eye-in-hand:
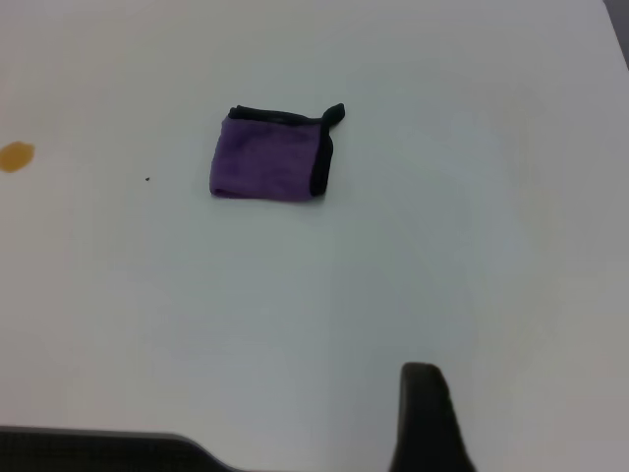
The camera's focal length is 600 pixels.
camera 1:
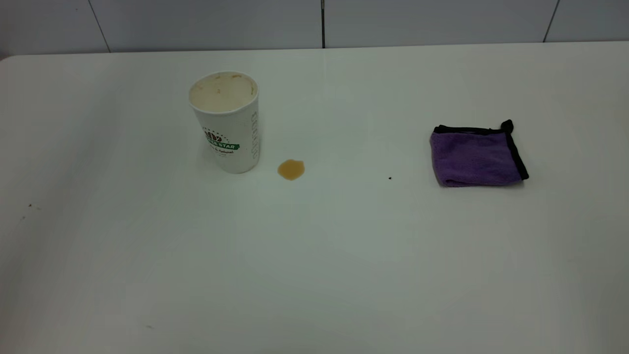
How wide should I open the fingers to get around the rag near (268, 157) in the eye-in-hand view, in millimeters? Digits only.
115

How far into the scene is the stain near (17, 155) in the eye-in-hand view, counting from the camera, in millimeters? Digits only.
600

